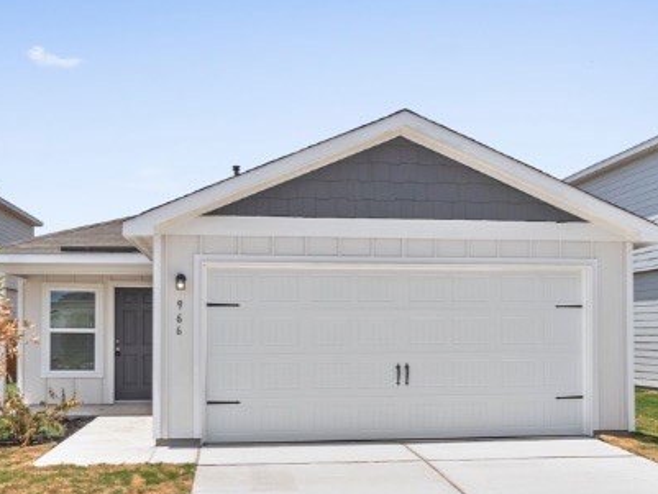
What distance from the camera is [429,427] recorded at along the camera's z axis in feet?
31.8

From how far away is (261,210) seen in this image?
975 cm

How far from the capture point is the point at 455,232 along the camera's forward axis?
9.93 m

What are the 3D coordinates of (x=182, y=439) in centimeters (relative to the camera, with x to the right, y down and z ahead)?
(-183, 243, 934)

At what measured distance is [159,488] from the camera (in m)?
6.99

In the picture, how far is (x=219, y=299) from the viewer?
962cm

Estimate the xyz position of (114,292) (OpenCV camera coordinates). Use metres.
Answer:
(-3.71, 0.84, 13.10)

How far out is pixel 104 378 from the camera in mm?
13152

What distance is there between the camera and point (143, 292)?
13.2 m

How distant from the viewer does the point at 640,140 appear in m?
17.6

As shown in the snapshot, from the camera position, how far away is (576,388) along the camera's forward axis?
33.0 feet

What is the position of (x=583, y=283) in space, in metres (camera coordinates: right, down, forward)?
(3.43, 0.52, 10.21)

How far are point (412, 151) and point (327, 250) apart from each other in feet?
5.64

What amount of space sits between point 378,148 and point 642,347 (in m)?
11.2
